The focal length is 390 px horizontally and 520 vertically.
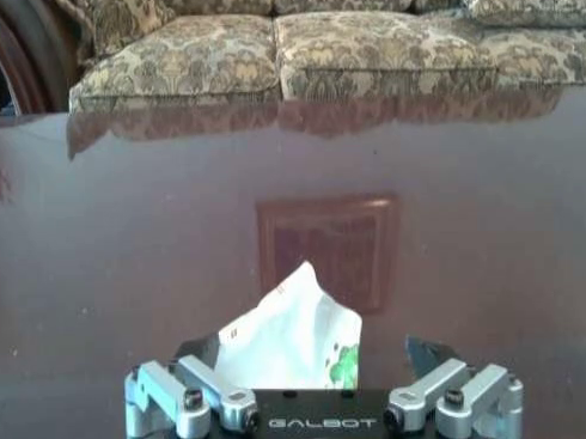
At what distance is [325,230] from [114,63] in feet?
2.669

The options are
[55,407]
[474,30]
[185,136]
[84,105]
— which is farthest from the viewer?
[474,30]

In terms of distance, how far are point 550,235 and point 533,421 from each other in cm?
18.2

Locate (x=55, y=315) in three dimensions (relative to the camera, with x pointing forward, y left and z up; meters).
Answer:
(0.294, 0.182, -0.055)

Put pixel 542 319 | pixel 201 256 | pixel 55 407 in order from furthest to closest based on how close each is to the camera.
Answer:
pixel 201 256, pixel 542 319, pixel 55 407

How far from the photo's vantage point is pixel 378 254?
13.65 inches

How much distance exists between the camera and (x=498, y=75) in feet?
3.235

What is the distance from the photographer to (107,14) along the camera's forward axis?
1.018 m

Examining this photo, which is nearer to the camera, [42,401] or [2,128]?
[42,401]

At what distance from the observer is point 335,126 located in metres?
0.550

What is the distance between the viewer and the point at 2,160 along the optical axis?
1.584 ft

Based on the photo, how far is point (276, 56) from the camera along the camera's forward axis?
1045 millimetres

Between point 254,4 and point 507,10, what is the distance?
82.7 cm

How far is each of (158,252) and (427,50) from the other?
84.8 centimetres

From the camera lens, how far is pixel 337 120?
0.564 m

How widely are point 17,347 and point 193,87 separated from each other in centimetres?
72.9

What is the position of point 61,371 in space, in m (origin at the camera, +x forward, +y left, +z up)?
(0.256, 0.155, -0.076)

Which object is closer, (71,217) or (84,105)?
(71,217)

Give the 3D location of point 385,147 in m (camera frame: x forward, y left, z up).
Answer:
(0.497, -0.119, 0.069)

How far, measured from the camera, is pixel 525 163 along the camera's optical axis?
0.464 meters

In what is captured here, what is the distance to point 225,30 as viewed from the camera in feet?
3.801

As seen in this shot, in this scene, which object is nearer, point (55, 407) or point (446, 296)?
point (55, 407)

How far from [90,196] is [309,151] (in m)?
0.258
